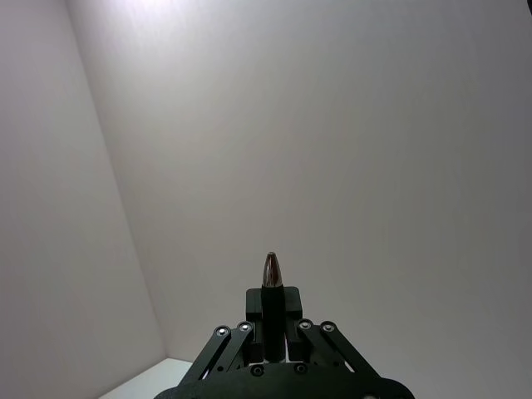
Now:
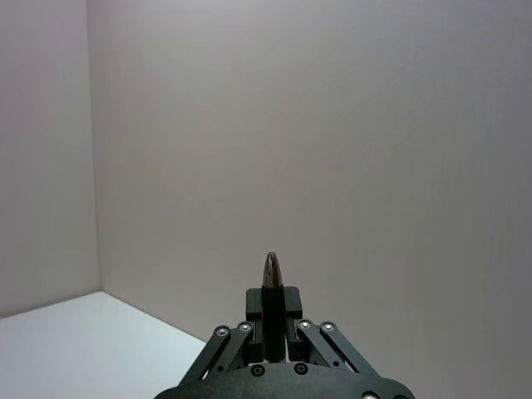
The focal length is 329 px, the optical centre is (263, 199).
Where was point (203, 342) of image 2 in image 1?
hidden
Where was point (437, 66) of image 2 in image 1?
[349, 106]
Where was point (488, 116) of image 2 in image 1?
[394, 131]
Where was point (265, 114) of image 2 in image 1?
[247, 173]
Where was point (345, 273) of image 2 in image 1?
[344, 279]
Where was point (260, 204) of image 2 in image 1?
[266, 243]
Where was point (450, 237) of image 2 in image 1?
[404, 226]
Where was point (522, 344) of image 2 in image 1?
[483, 293]
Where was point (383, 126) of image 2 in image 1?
[330, 158]
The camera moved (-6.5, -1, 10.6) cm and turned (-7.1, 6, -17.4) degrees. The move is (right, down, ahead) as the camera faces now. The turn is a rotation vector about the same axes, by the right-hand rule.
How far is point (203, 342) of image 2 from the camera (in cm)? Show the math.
Same point in image 1: hidden, so can't triangulate
Depth ≈ 58.7 cm
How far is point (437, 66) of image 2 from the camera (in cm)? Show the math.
Same point in image 1: (349, 106)
Lens distortion: small
With the camera's turn undone = (349, 106) rotated by (7.1, -6, 17.4) degrees = (346, 90)
Parallax in x = 346 - 437 = -91 px
Pixels from centre = 346 - 263 = 83 px
Depth = (focal length * move right - pixels from centre * move ahead) / parallax = (329 * (-6.5) - 83 * 10.6) / (-91) = (-2138.5 - 879.8) / (-91) = -3018.3 / (-91) = 33.2 cm
